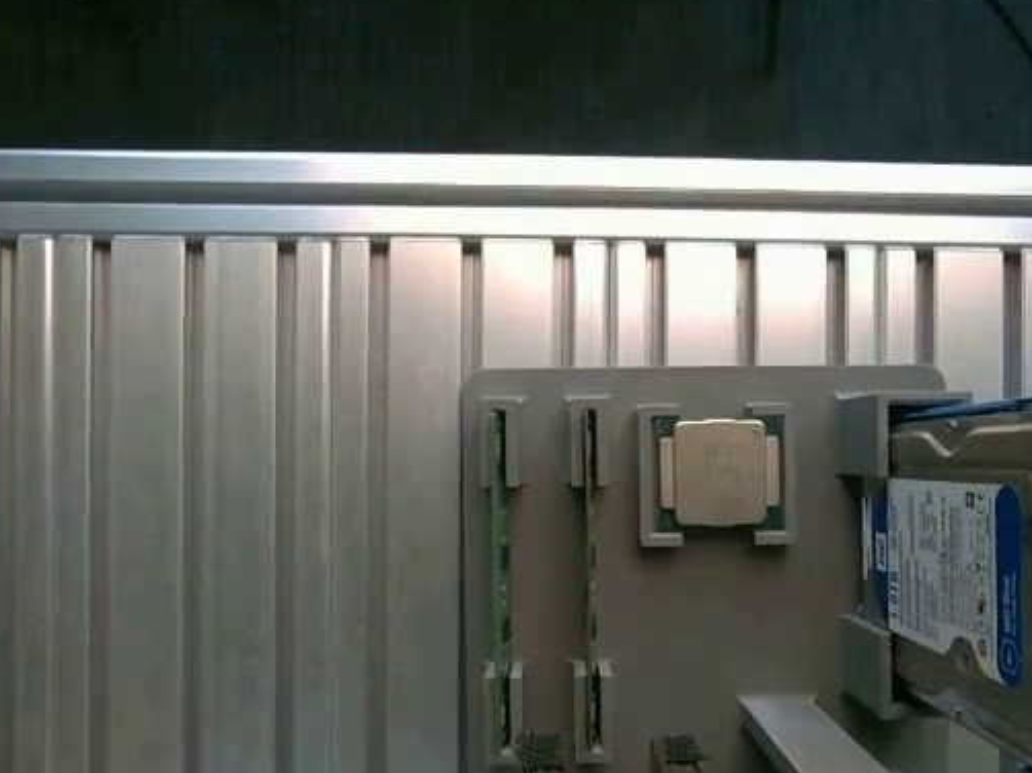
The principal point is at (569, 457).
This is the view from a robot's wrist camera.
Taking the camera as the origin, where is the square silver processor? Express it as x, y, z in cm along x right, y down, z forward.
[6.2, 0.0, 33.2]
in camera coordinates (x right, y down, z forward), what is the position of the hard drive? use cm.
[12.9, 4.1, 22.7]
